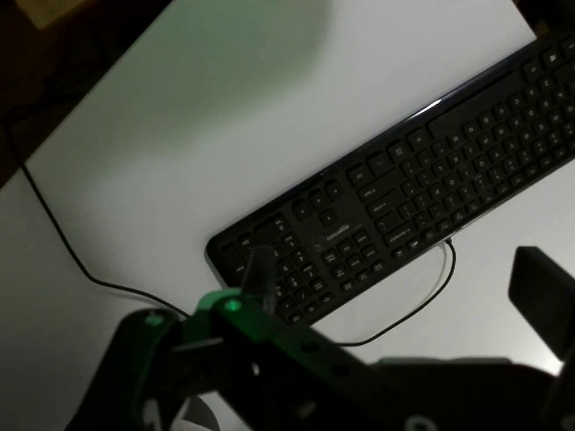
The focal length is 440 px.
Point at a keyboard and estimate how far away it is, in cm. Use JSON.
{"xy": [380, 207], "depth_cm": 45.4}
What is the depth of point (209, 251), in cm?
43.6
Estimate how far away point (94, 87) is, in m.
0.39
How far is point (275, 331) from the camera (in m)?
0.10
